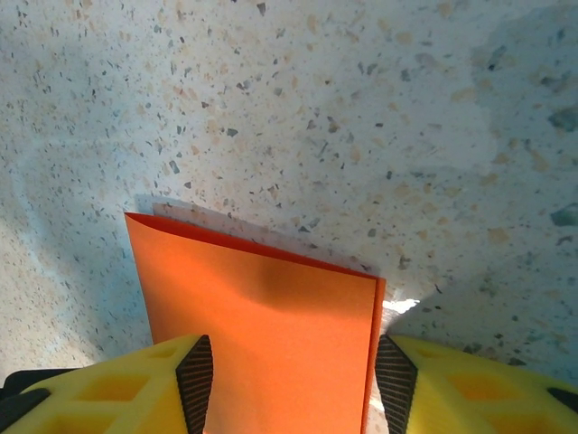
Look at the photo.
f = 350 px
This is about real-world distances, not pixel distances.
As the crow flies, point x=153, y=189 to point x=515, y=90 is 10.8 cm.
Weighing point x=454, y=222 against point x=153, y=189 for camera distance, the nearer is point x=454, y=222.
Of point x=79, y=147 and point x=135, y=338, the camera is closer to point x=79, y=147.
The estimated depth of point x=299, y=80 from the camera is 8.2 cm.
